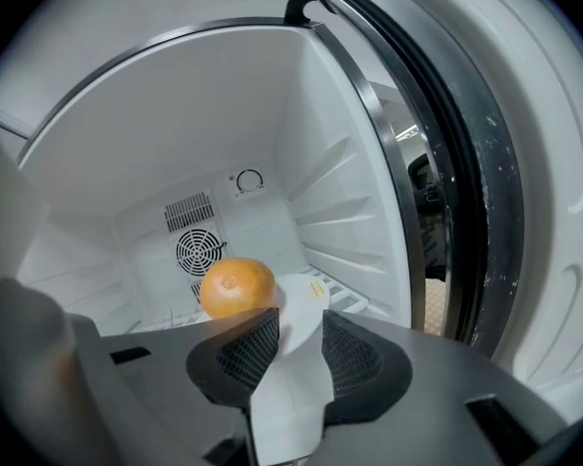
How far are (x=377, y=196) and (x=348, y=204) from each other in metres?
0.028

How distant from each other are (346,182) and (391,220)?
0.041 m

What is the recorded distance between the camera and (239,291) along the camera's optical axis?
110 millimetres

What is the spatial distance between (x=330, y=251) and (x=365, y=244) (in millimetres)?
63

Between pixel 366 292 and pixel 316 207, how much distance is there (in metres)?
0.099

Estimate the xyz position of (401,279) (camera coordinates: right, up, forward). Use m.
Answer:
(0.072, -0.030, 0.082)

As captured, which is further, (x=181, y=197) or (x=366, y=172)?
(x=181, y=197)

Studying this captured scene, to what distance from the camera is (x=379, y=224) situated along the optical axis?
8.6 centimetres

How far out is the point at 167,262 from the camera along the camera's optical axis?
9.03 inches

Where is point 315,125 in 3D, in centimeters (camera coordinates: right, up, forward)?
(1.9, 8.8, 10.7)

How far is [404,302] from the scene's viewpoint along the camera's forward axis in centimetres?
8.4

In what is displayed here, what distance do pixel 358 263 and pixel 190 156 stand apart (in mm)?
243

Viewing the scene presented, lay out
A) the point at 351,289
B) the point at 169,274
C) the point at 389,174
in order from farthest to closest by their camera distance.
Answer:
the point at 169,274, the point at 351,289, the point at 389,174

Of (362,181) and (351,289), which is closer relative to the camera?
(362,181)

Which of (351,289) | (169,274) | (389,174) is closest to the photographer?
(389,174)

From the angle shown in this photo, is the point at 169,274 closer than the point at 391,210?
No

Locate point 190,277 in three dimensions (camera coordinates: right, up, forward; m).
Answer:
(-0.183, -0.079, 0.238)

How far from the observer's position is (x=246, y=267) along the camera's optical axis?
0.120m

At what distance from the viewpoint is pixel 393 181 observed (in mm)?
75

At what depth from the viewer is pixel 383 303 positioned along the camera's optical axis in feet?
0.328

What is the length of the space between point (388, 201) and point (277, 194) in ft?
0.711

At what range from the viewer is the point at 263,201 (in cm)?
26.8

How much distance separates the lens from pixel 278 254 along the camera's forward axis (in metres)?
0.274
